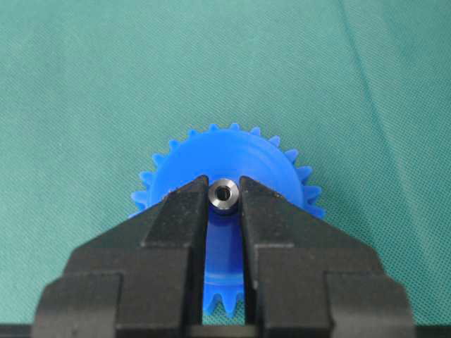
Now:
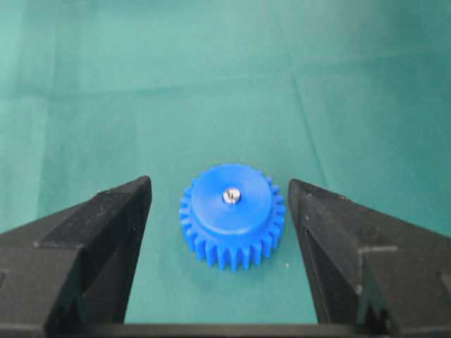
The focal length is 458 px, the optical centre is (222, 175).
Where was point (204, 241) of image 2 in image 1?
hidden
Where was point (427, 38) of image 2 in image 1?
out of view
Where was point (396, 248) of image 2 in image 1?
on the gripper
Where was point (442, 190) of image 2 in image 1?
out of view
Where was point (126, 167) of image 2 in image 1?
[47, 123]
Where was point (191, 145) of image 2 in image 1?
[157, 83]
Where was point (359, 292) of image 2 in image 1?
on the gripper
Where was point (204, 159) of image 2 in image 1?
[180, 108]
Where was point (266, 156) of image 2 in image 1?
[285, 103]
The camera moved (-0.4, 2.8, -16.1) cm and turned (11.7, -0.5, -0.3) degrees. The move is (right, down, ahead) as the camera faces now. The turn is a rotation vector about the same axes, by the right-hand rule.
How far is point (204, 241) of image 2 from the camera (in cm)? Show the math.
Same point in image 1: hidden, so can't triangulate
Depth ~ 32.5 cm
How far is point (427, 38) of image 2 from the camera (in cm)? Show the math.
Same point in image 1: out of view, so can't triangulate
Depth ~ 47.7 cm
